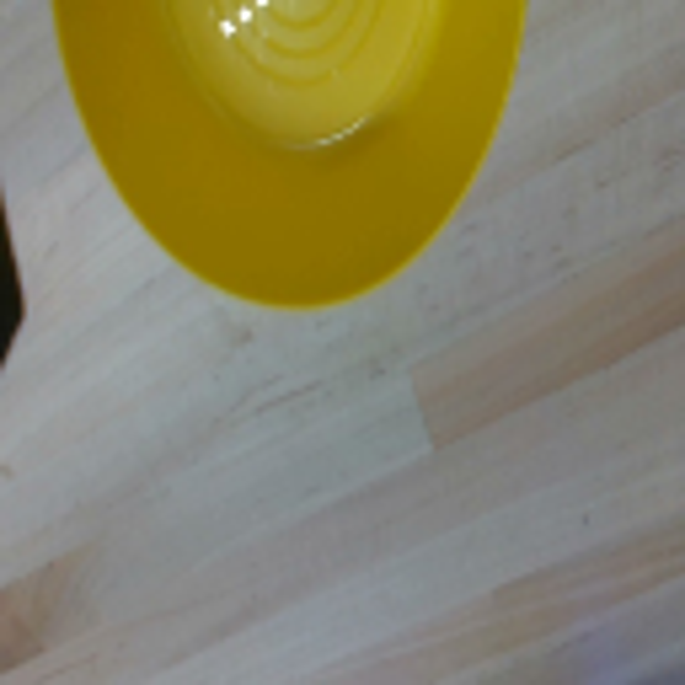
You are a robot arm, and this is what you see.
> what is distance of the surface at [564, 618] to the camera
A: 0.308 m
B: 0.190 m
A
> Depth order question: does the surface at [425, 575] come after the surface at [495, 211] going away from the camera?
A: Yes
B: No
A
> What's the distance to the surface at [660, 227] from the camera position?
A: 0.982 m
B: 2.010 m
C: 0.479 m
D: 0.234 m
D
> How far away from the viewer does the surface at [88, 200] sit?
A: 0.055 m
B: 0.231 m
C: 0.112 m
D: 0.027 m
B
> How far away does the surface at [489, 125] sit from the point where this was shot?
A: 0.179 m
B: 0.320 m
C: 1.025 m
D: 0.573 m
A
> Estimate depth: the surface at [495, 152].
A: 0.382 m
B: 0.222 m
B
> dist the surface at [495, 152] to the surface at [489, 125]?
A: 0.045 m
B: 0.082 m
A
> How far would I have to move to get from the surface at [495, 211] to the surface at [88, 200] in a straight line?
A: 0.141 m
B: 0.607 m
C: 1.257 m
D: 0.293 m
A
